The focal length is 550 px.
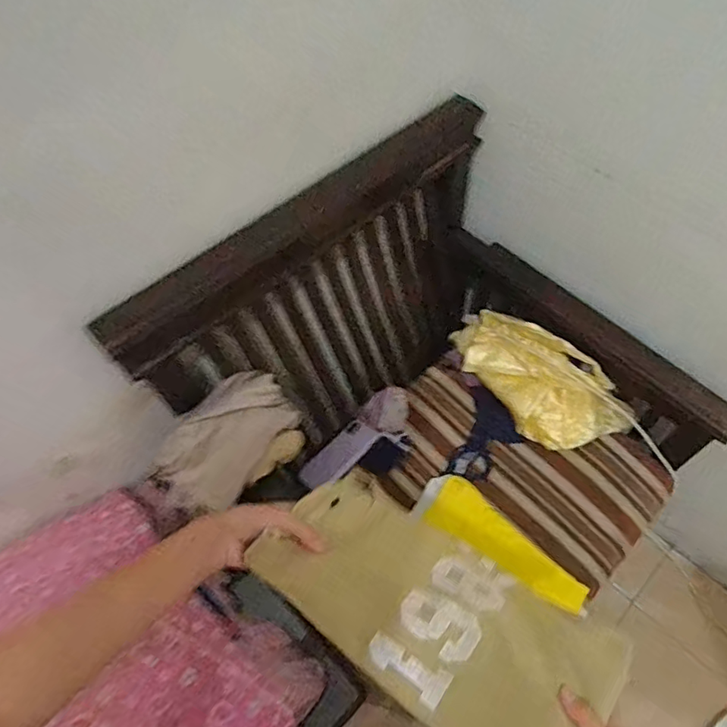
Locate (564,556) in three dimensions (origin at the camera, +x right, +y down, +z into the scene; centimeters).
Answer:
(35.6, 34.0, 93.7)

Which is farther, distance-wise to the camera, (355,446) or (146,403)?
(355,446)

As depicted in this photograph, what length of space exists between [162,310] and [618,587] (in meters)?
1.136

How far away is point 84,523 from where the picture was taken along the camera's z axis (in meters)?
0.855

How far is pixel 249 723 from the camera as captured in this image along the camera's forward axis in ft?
2.343

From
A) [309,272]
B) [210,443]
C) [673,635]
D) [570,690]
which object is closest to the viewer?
[570,690]

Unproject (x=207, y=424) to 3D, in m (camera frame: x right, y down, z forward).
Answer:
(-0.217, 0.087, 0.816)

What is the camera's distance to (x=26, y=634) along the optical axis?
0.404 metres

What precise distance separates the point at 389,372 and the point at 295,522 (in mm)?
591

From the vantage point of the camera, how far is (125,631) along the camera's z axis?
1.411 feet

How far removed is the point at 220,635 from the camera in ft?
2.514

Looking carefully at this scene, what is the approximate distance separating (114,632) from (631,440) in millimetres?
923

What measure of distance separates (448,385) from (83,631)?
0.781m

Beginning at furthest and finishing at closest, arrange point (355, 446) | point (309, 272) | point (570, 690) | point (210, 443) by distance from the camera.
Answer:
point (355, 446), point (309, 272), point (210, 443), point (570, 690)

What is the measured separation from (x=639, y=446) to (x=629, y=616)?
1.512 feet

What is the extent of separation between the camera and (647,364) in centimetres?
100.5

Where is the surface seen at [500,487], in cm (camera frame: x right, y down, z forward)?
(25.5, 22.6, 98.8)

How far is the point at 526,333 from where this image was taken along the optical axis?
99.2 centimetres

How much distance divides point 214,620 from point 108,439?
1.031 feet

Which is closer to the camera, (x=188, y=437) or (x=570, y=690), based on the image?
(x=570, y=690)

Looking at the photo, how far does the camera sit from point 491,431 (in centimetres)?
101.8

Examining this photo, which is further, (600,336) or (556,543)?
(600,336)

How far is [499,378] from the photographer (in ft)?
3.244
